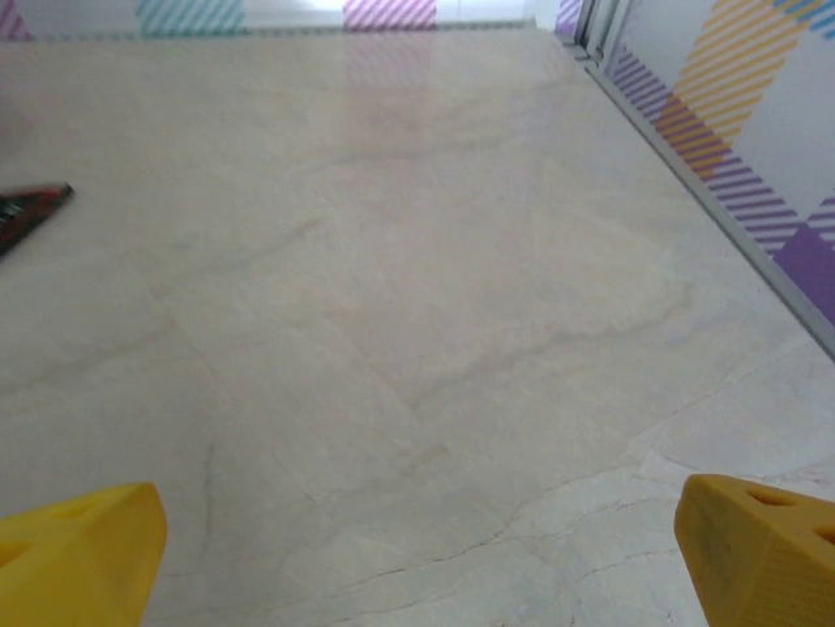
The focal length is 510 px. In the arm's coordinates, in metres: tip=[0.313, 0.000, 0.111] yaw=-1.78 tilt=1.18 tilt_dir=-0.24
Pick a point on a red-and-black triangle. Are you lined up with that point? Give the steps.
Red-and-black triangle: pixel (28, 214)
Spot straight below the gripper: (397, 622)
Offset right in the image ≈ -0.200 m
Offset up in the image ≈ 0.183 m
Image right, in the arm's axes = (cos(yaw), sin(yaw)) = (cos(-1.78), sin(-1.78)) = (-0.208, -0.978)
Image up, in the arm's axes = (-sin(yaw), cos(yaw)) = (0.978, -0.208)
Move = offset right * image right + offset up * image up = -0.200 * (-0.208, -0.978) + 0.183 * (0.978, -0.208) = (0.221, 0.158) m
Target = tip + move = (0.313, 0.000) + (0.221, 0.158) = (0.534, 0.158) m
Distance to move = sqrt(0.221^2 + 0.158^2) = 0.272 m
Lined up (within 0.02 m)? 0.272 >= 0.02, so no
